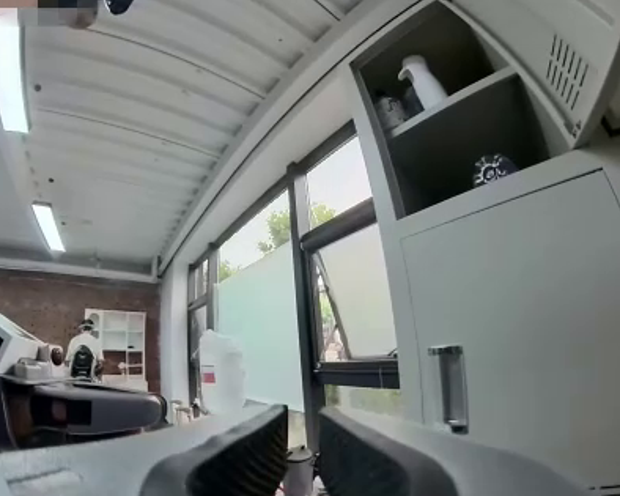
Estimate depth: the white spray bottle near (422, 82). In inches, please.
~17.2 in.

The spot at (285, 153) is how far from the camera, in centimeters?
~180.4 cm.

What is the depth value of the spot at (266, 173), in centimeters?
~199.5 cm.

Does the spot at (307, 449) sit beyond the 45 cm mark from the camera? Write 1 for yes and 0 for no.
1

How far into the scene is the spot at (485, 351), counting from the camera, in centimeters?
~21.3 cm.

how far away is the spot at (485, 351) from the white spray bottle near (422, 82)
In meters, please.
~0.508 m.

